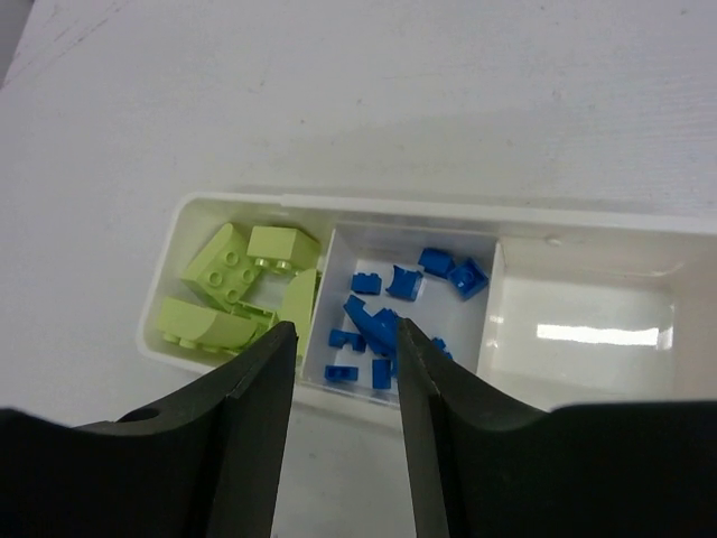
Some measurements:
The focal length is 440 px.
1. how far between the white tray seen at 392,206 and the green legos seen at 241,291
About 119 millimetres
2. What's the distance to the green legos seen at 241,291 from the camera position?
About 274 millimetres
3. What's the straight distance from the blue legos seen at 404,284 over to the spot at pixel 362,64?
About 172 millimetres
